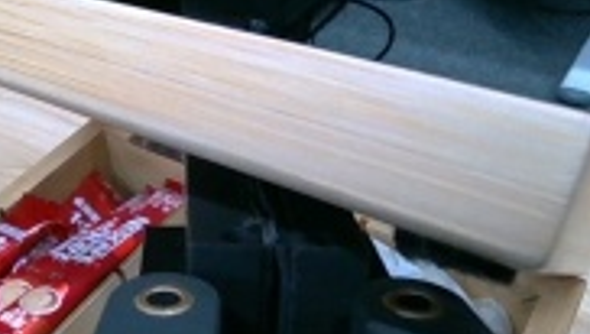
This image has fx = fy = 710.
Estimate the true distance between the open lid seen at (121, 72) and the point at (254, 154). 20 mm
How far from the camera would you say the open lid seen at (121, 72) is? 81 mm
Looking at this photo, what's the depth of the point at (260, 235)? 83 mm
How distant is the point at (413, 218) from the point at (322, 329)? 20 mm
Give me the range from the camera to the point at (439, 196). 66 mm
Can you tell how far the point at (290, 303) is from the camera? 80 mm
